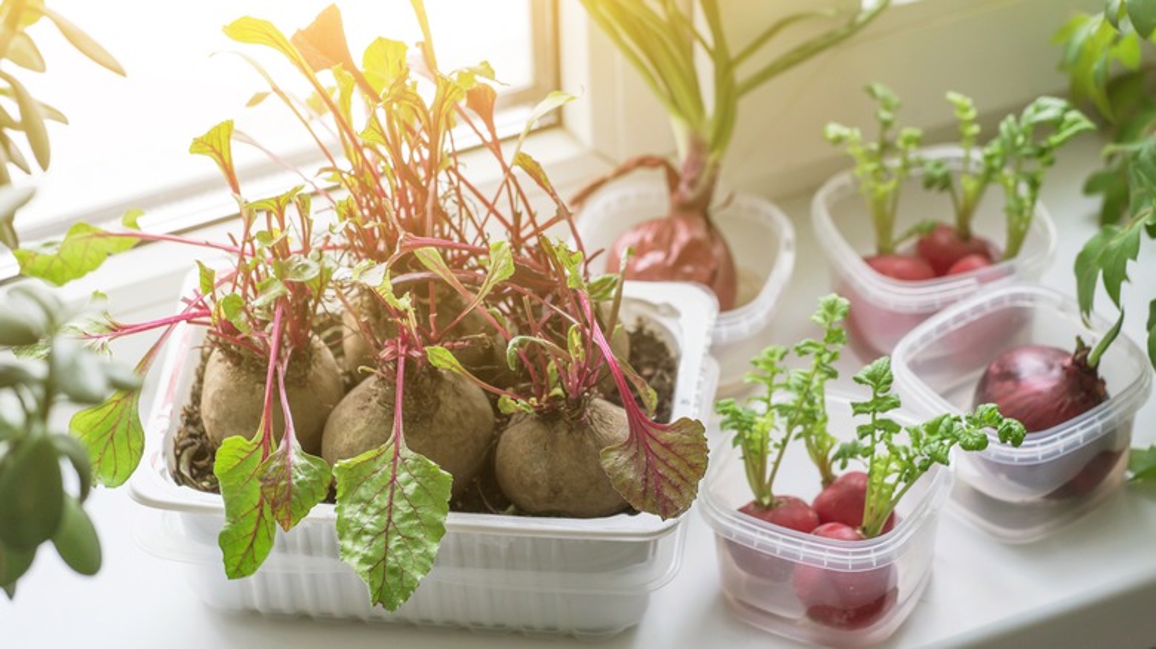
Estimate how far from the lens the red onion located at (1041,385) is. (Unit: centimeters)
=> 105.7 cm.
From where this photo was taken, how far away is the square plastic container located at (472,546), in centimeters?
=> 97.3 cm.
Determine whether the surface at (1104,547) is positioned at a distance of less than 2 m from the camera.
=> Yes.
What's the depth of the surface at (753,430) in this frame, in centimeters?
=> 102.6 cm.
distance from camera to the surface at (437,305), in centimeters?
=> 98.8 cm.
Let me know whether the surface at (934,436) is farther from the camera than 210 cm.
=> No.
